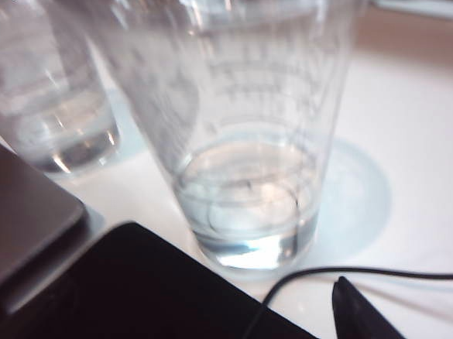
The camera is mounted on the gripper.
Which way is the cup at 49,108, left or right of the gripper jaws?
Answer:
left
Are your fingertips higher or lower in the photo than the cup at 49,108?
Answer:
lower
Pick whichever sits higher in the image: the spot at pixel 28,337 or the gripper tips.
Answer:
the gripper tips
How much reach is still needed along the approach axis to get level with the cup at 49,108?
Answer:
0.131 m
